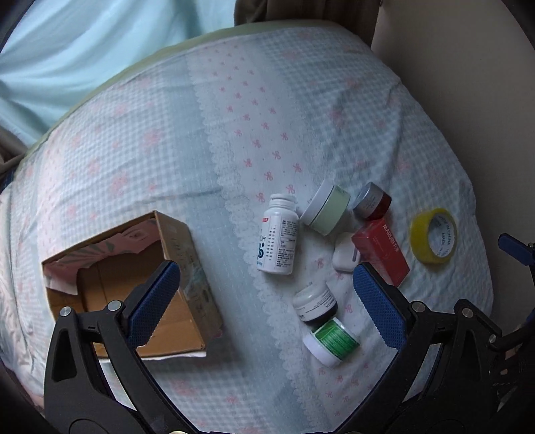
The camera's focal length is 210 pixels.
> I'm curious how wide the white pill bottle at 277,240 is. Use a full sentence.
In reality, the white pill bottle at 277,240 is 5 centimetres wide.
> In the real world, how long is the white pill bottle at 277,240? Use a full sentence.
End to end, the white pill bottle at 277,240 spans about 11 centimetres.
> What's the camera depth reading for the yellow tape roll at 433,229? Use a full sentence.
Relative to the camera, the yellow tape roll at 433,229 sits at a depth of 28 centimetres.
